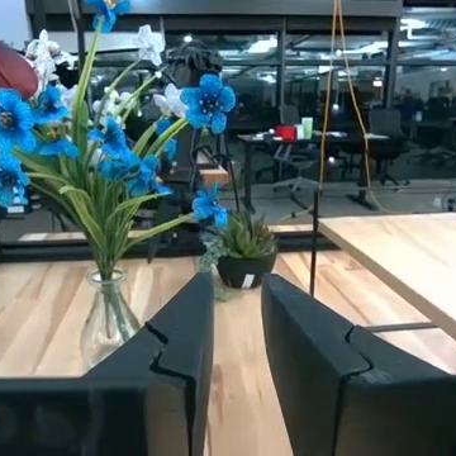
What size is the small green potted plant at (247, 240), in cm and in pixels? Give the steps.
Real size: about 11.2 cm
Edge pixels: (247, 213), (247, 288)
Size in pixels = 288 - 213 = 75 px
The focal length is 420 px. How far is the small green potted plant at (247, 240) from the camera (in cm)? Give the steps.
Distance = focal length * real size / size in pixels = 420 * 11.2 / 75 = 62.7 cm
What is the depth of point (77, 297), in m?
0.611
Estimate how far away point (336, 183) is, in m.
4.422
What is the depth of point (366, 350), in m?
0.066
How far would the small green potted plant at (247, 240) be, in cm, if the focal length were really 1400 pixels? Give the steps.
Distance = focal length * real size / size in pixels = 1400 * 11.2 / 75 = 209.1 cm
